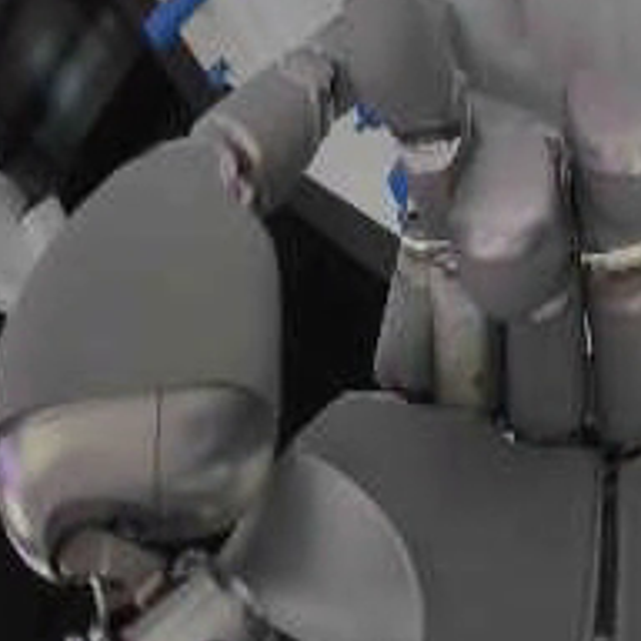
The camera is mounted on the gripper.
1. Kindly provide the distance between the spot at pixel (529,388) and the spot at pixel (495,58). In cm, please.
The distance is about 7 cm.
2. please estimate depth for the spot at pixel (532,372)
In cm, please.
I'd say 9 cm.
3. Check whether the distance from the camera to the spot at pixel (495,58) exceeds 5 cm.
yep
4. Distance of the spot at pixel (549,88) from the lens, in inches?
It's 4 in away.
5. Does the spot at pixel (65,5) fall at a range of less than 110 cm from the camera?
yep
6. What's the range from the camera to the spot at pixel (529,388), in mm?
The spot at pixel (529,388) sits about 88 mm away.
